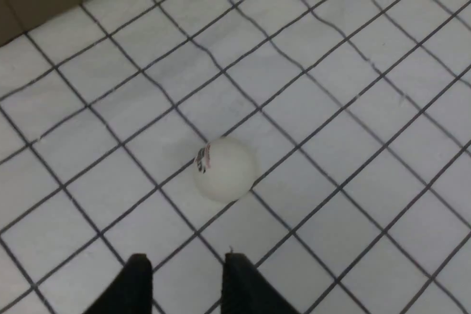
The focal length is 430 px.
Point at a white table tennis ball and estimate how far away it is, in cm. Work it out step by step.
Location: (225, 160)
Endpoints: (198, 188), (251, 151)
Size in pixels = sqrt((251 - 198)**2 + (188 - 151)**2) = 65 px
Real size ~ 4.0 cm
Distance from the camera = focal length * real size / size in pixels = 430 * 4.0 / 65 = 26.5 cm
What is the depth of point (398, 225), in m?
0.29
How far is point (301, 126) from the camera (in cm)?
31.5
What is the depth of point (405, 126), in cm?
32.2
